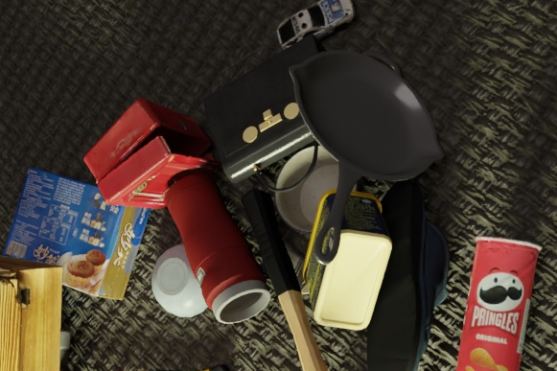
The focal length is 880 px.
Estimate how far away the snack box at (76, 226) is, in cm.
132.6
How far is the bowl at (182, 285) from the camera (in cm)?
123.2
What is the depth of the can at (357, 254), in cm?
104.2
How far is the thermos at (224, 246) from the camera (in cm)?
117.8
